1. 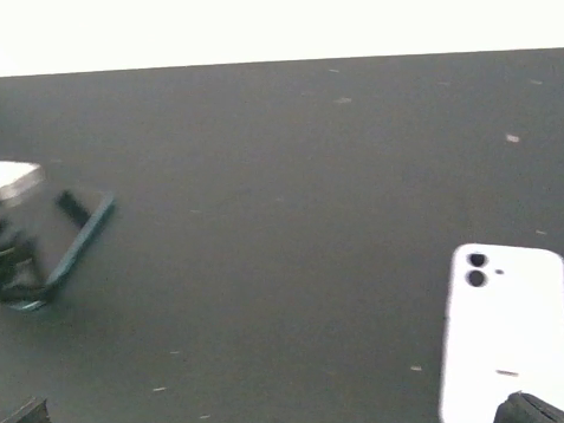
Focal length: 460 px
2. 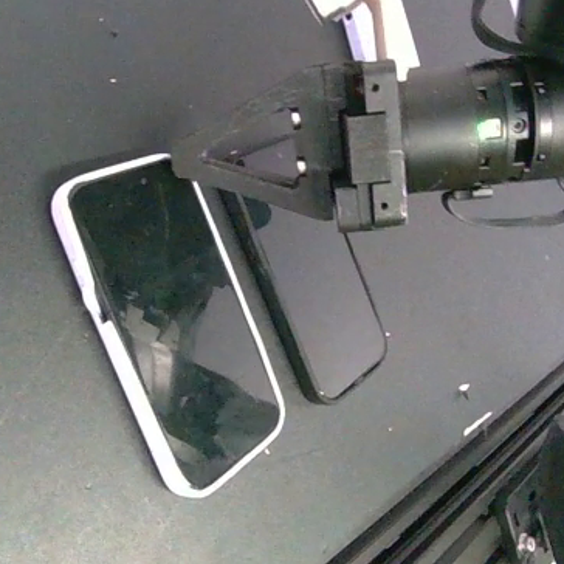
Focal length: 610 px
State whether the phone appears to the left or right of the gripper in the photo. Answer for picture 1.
Right
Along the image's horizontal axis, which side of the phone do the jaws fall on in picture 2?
Right
